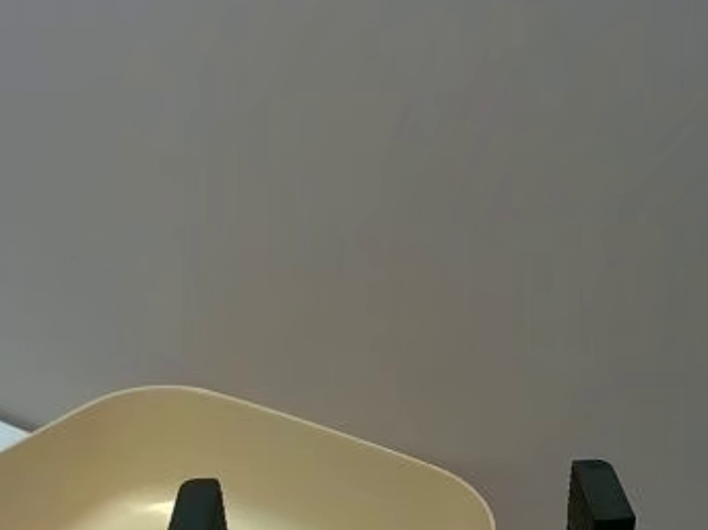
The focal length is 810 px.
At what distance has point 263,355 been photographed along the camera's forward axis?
45.7 cm

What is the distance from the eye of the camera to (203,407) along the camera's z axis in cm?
46.7

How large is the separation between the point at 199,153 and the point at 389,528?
8.86 inches

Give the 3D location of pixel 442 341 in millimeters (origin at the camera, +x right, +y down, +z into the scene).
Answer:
(44, 38, 402)

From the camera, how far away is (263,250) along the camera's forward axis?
0.436m

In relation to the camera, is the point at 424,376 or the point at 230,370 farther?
the point at 230,370

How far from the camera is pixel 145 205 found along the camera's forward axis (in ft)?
1.518

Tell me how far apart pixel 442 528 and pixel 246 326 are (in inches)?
6.06

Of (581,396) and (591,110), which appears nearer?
(591,110)

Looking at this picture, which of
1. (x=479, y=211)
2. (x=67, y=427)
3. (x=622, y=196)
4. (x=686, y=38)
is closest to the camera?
(x=686, y=38)

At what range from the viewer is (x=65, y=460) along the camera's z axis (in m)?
0.451

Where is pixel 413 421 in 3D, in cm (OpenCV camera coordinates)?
(3.2, 8.3, 42.4)

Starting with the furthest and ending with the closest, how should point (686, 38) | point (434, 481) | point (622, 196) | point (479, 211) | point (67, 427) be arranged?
point (67, 427)
point (434, 481)
point (479, 211)
point (622, 196)
point (686, 38)

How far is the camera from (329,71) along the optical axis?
15.26 inches

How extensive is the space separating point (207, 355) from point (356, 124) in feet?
0.561

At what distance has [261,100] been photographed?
16.11 inches

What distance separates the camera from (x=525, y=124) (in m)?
0.353

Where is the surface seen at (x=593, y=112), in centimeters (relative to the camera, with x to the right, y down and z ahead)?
(10.0, -6.3, 33.9)

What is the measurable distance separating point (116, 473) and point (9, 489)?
68mm

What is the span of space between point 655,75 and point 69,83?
0.310 meters

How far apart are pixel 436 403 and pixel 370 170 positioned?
124mm

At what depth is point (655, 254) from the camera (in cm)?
34.4

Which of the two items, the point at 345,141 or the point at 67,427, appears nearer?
the point at 345,141
